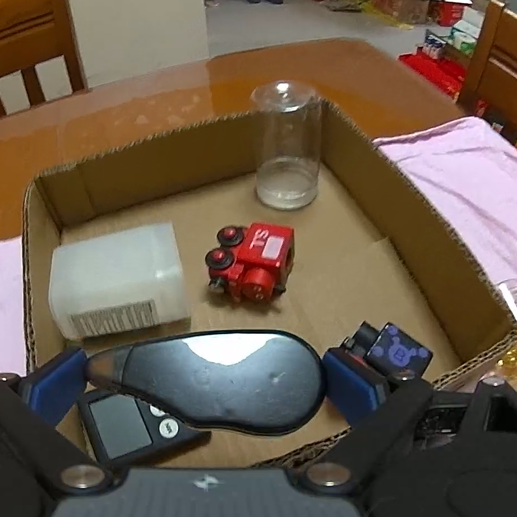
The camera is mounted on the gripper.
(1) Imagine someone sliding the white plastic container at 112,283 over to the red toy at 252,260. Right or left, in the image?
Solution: right
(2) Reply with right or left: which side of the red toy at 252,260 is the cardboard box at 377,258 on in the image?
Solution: right
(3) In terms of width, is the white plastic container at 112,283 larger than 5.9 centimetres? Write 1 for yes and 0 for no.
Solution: 1
